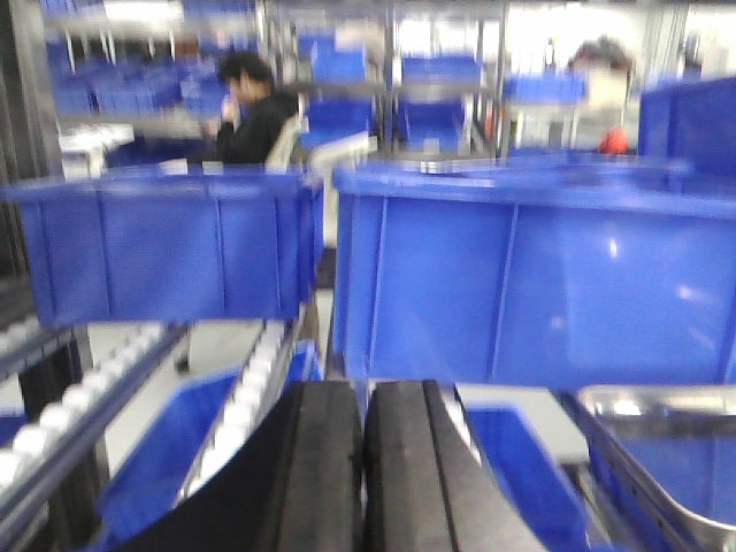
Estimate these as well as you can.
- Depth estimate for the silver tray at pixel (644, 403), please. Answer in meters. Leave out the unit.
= 0.470
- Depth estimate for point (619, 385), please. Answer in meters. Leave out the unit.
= 0.488
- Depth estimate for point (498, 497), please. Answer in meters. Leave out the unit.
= 0.074
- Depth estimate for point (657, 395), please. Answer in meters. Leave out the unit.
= 0.476
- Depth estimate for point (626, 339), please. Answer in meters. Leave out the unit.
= 0.482
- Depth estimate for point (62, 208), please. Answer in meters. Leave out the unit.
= 0.652
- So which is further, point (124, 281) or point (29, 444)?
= point (124, 281)
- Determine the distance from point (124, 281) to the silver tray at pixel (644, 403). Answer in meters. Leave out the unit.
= 0.554
